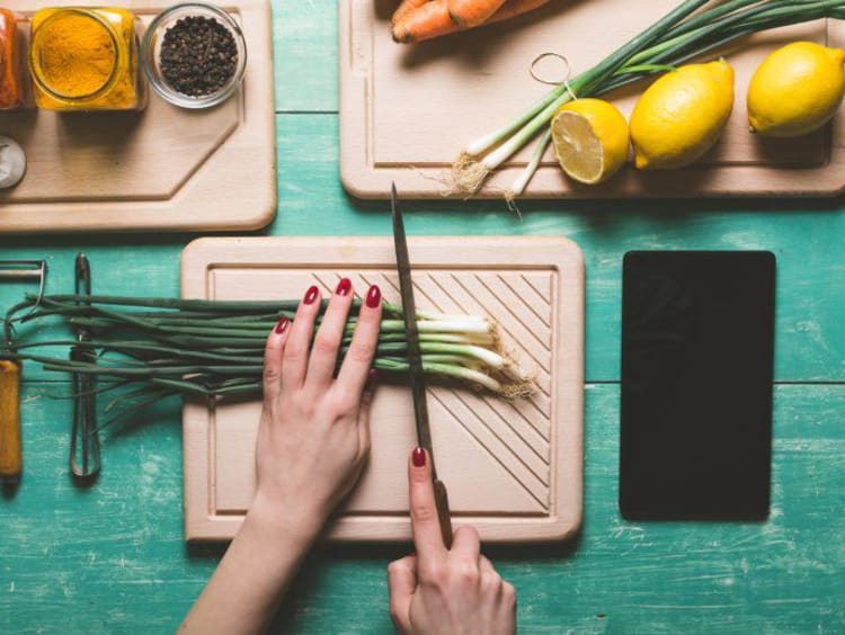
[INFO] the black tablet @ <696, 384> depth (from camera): 84.4cm.
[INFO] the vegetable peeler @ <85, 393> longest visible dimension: 16.9cm.
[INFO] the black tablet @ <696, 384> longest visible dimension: 19.8cm.
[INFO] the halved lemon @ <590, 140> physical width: 5.9cm.
